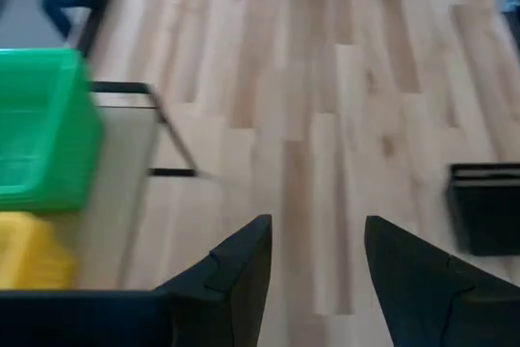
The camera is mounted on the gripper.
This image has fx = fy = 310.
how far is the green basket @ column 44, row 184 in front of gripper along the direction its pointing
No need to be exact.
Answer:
~0.08 meters
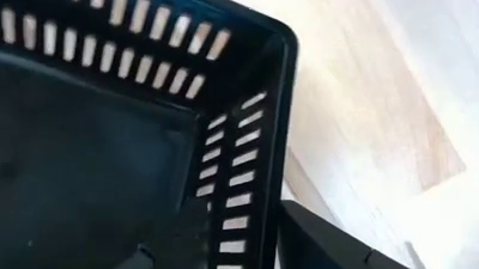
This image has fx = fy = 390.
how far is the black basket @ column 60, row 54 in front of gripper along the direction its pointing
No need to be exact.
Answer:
~0.09 meters
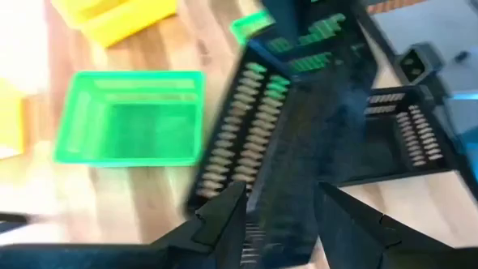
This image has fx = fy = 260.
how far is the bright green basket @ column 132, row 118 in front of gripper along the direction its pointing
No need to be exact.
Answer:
~0.25 meters
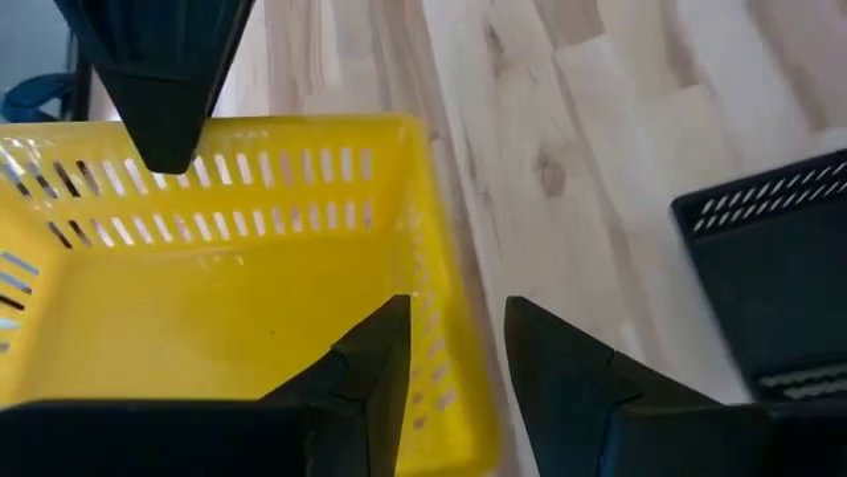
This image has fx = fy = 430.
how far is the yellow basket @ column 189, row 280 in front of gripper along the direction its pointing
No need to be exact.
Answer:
~0.08 meters
